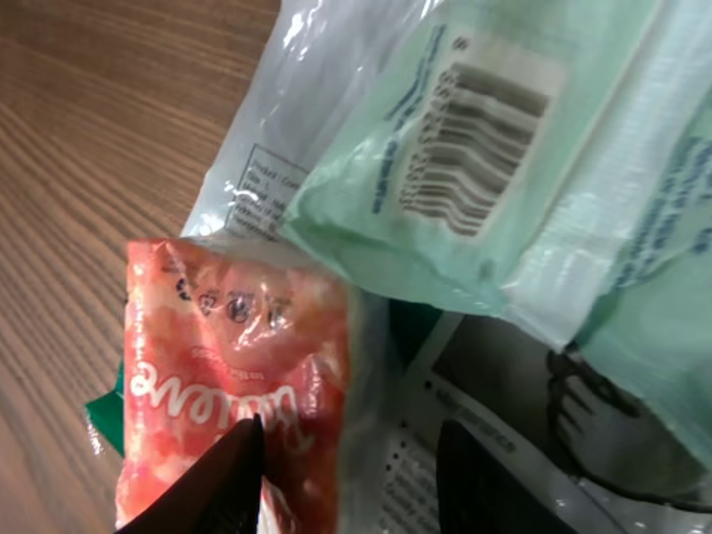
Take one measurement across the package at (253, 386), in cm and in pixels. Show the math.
Real size: about 5.4 cm
Edge pixels: (125, 380), (383, 394)
Apparent size = sqrt((383 - 125)^2 + (394 - 380)^2) = 258 px
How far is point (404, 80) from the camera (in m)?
0.065
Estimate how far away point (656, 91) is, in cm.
5.5
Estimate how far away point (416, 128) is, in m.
0.063
